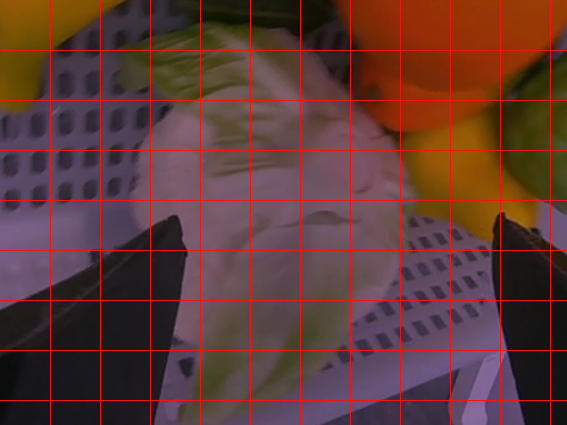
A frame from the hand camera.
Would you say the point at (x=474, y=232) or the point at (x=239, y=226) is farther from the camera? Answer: The point at (x=474, y=232)
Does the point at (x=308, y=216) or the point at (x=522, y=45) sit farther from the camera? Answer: The point at (x=308, y=216)
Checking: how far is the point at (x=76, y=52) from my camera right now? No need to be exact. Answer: Approx. 0.23m
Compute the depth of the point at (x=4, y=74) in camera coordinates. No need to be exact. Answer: Approx. 0.20m
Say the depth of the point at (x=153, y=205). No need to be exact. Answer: Approx. 0.21m
